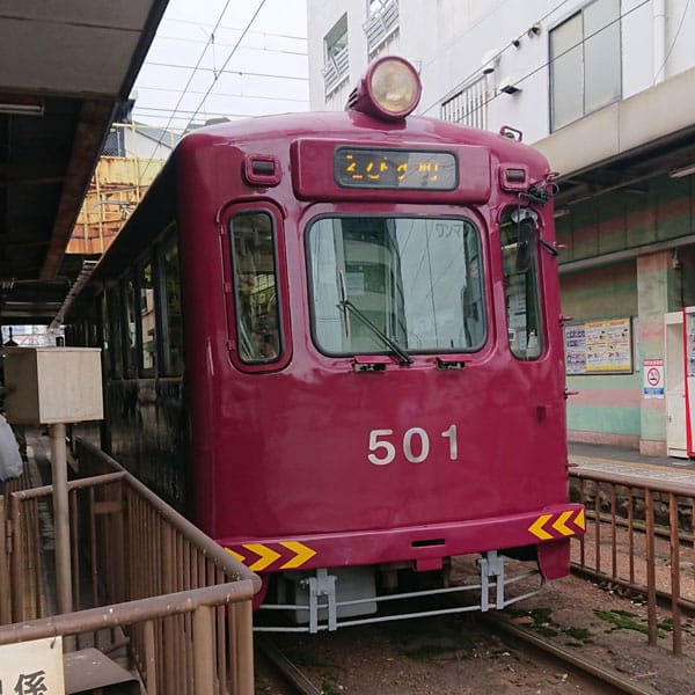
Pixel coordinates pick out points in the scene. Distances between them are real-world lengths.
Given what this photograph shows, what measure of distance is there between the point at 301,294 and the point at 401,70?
1.49m

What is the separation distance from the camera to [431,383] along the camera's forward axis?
175 inches

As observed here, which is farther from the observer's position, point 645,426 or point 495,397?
point 645,426

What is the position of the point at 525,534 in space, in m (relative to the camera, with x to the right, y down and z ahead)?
(1.01, 1.07, 4.52)

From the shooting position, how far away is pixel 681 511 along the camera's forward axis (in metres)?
7.78

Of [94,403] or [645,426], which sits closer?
[94,403]

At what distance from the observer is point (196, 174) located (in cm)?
434

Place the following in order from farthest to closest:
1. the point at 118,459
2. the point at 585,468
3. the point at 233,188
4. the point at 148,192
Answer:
the point at 585,468 → the point at 118,459 → the point at 148,192 → the point at 233,188

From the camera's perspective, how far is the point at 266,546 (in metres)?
4.12

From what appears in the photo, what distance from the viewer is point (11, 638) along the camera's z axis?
78.7 inches

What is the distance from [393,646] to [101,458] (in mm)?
2718

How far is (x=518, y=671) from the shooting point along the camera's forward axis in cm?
448

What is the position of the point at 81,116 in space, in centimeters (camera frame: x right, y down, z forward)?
(-212, -185, 633)

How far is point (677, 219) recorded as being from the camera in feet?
35.4

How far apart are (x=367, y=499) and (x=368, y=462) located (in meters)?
0.20

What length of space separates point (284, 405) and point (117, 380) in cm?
395

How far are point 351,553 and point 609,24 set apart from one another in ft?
32.7

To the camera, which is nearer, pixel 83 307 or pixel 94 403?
pixel 94 403

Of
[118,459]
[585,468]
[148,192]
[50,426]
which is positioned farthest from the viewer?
[585,468]

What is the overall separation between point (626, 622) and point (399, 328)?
257 centimetres

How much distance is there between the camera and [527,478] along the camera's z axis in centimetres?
465

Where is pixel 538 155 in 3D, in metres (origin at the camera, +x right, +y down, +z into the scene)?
(1.18, -1.19, 4.92)

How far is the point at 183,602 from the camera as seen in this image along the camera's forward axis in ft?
7.42
